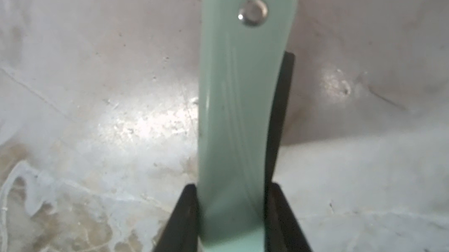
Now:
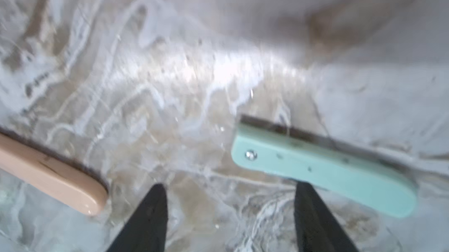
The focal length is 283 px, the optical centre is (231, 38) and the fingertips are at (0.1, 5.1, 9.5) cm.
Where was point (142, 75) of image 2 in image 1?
[40, 241]
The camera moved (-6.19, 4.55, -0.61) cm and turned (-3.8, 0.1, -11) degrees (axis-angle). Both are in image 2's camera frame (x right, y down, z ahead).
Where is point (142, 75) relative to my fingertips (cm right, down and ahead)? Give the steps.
In image 1: (40, 241)
Lens distortion: small
Without the rotation = (40, 241) rotated by (3.8, -0.1, 11) degrees = (15, 176)
Parallax in x = 15 − 142 = -127 px
Pixels from centre = 15 − 231 = -216 px
Depth = (focal length × move right − pixels from centre × move ahead) ÷ parallax = (283 × (-6.19) − (-216) × (-0.61)) ÷ (-127) = (-1751.77 − 131.76) ÷ (-127) = -1883.53 ÷ (-127) = 14.8 cm
Right of the camera = (x − centre x) × depth ÷ focal length = (142 − 231) × 14.8 ÷ 283 = -4.7 cm
Down from the camera = (y − centre y) × depth ÷ focal length = (75 − 38) × 14.8 ÷ 283 = 1.9 cm
From the fingertips = (right, down, depth) − fingertips = (-4.7, 1.9, 14.8) − (0.1, 5.1, 9.5) = (-4.8, -3.2, 5.3) cm
Between the fingers? no
